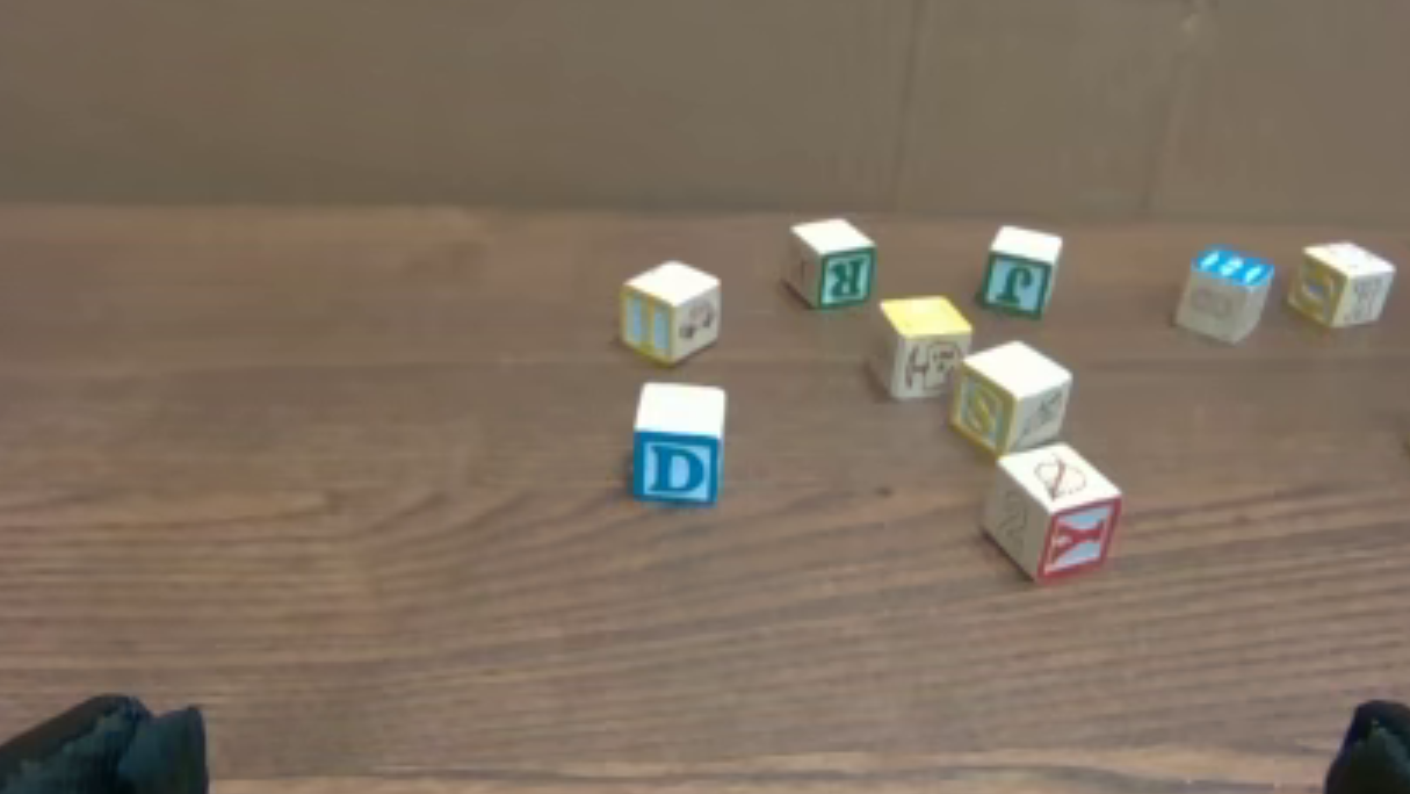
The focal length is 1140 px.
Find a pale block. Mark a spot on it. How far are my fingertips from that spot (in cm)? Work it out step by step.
Where the fingertips would meet: pixel (711, 767), depth ≈ 9.5 cm
Pale block: pixel (1053, 499), depth ≈ 35.8 cm
Ahead = object depth - fingertip depth = 35.8 - 9.5 = 26.3 cm
Right of the fingertips ≈ 10.5 cm
Down from the fingertips ≈ 0.8 cm
Distance = sqrt(ahead^2 + right^2 + down^2) = sqrt(26.3^2 + 10.5^2 + 0.8^2) = 28.3 cm
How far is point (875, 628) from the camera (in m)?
0.346
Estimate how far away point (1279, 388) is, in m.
0.484
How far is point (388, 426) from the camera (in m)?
0.428
